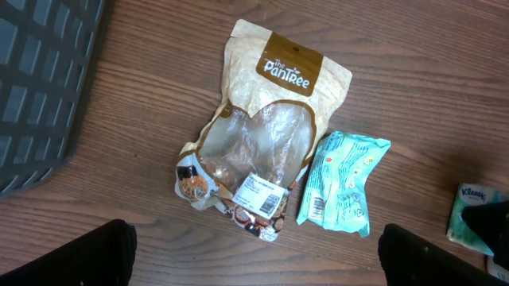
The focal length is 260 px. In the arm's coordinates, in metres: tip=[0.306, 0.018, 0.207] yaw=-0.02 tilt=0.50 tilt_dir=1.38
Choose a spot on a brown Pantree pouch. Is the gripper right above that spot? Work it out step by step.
Brown Pantree pouch: at (241, 167)
Where the gripper would land: (238, 181)
Gap right in the image ≈ 0.004 m
Gap up in the image ≈ 0.016 m
Image right, in the arm's axes = (cos(yaw), sin(yaw)) = (cos(-0.02), sin(-0.02)) = (1.000, -0.020)
Image up, in the arm's axes = (-sin(yaw), cos(yaw)) = (0.020, 1.000)
Move = gap right * image right + gap up * image up = 0.004 * (1.000, -0.020) + 0.016 * (0.020, 1.000) = (0.004, 0.016) m
Goal = tip + move = (0.306, 0.018) + (0.004, 0.016) = (0.310, 0.034) m
Length of the move = sqrt(0.004^2 + 0.016^2) = 0.016 m
Lined up (within 0.02 m)? 0.016 < 0.02, so yes
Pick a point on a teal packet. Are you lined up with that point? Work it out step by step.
Teal packet: at (348, 155)
Where the gripper would land: (238, 181)
Gap right in the image ≈ 0.122 m
Gap up in the image ≈ 0.030 m
Image right, in the arm's axes = (cos(yaw), sin(yaw)) = (cos(-0.02), sin(-0.02)) = (1.000, -0.020)
Image up, in the arm's axes = (-sin(yaw), cos(yaw)) = (0.020, 1.000)
Move = gap right * image right + gap up * image up = 0.122 * (1.000, -0.020) + 0.030 * (0.020, 1.000) = (0.123, 0.028) m
Goal = tip + move = (0.306, 0.018) + (0.123, 0.028) = (0.429, 0.046) m
Length of the move = sqrt(0.123^2 + 0.028^2) = 0.126 m
Lined up (within 0.02 m)? 0.126 >= 0.02, so no
